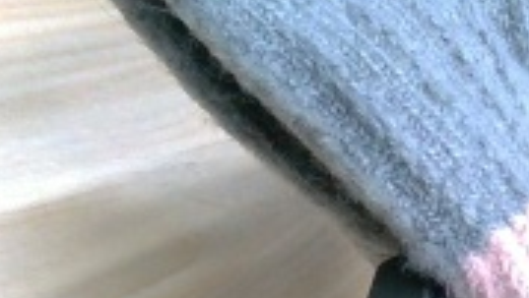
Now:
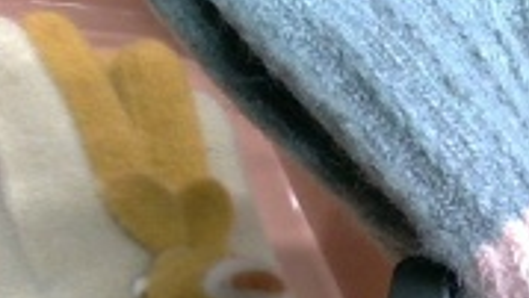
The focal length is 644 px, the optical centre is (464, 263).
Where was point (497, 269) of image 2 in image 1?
moved
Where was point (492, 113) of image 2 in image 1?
moved
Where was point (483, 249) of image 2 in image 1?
moved
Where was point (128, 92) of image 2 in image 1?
out of view
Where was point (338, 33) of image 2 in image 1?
moved
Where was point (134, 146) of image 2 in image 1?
out of view
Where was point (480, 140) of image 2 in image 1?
moved
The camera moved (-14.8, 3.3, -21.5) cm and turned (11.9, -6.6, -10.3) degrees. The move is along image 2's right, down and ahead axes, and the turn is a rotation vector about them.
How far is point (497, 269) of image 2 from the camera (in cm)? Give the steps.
In image 1: it moved, so can't triangulate
Depth by eye ~ 9.1 cm
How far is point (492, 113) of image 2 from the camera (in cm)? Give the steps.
In image 1: it moved, so can't triangulate
Depth by eye ~ 10.1 cm
